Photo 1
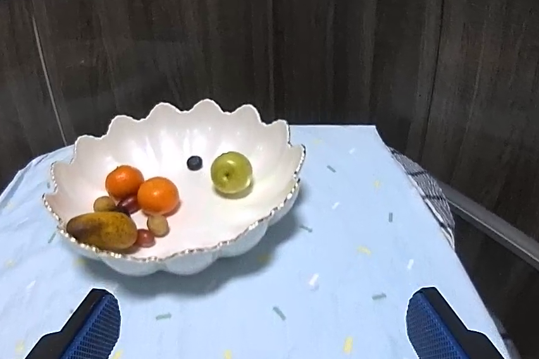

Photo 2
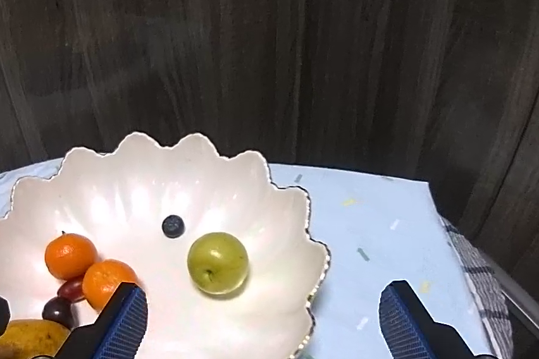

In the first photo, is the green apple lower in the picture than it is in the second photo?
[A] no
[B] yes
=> [A]
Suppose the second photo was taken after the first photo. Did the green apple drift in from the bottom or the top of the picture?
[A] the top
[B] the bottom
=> [A]
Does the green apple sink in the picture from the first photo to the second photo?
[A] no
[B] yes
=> [B]
